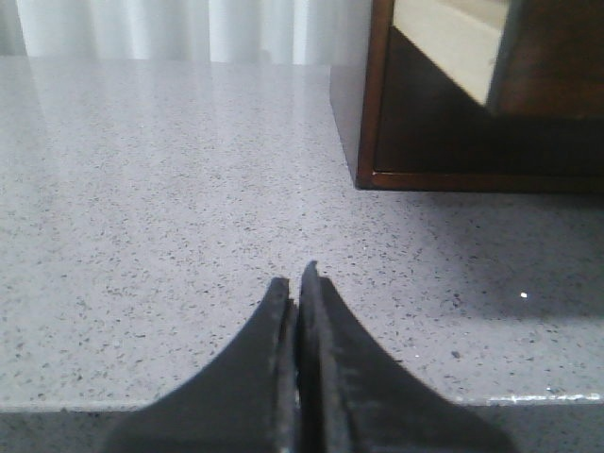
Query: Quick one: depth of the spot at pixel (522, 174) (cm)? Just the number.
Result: 34.0
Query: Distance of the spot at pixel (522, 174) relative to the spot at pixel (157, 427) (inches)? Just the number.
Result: 13.3
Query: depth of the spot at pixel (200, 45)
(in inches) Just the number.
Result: 28.1
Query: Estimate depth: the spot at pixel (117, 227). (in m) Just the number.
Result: 0.287
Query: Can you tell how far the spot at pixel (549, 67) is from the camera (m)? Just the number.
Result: 0.149
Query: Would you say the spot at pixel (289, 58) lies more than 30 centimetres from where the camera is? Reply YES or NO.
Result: YES
